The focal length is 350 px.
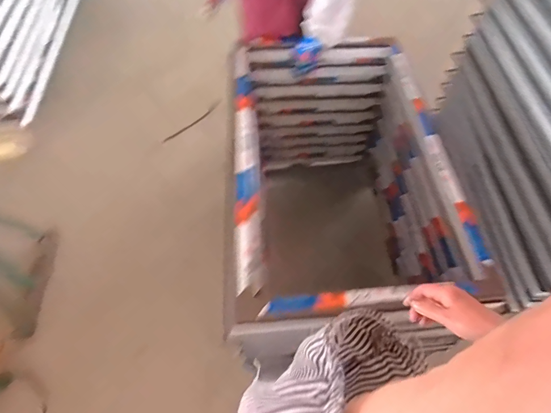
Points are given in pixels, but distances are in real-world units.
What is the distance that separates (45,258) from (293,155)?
1359mm

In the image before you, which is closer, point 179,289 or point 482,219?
point 482,219

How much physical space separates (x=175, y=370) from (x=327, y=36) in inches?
56.02

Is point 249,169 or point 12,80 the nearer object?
point 249,169

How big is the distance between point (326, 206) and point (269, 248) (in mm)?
387

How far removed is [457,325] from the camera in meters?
0.452

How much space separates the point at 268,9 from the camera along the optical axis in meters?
1.192

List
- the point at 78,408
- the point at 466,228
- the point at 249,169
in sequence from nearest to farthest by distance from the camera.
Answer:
the point at 466,228 → the point at 249,169 → the point at 78,408

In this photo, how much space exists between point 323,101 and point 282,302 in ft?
3.687

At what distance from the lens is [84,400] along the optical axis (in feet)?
4.473

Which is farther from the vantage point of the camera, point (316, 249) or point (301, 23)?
point (316, 249)

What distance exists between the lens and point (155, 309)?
1.625 m

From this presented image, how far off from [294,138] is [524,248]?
1095 millimetres

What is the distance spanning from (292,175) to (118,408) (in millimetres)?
1268

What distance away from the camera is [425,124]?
1.018 m

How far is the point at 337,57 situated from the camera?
126.2 centimetres

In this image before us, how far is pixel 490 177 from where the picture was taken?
120.5cm

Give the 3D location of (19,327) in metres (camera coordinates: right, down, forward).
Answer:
(-1.051, 0.500, 1.528)

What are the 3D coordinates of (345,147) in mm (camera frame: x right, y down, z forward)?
(362, -305, 1761)

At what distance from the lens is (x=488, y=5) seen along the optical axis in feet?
3.908

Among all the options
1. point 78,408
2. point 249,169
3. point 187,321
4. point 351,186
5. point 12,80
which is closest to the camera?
point 249,169

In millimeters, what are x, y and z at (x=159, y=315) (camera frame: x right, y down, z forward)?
(-516, 492, 1614)

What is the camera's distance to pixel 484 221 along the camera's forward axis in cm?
126.1
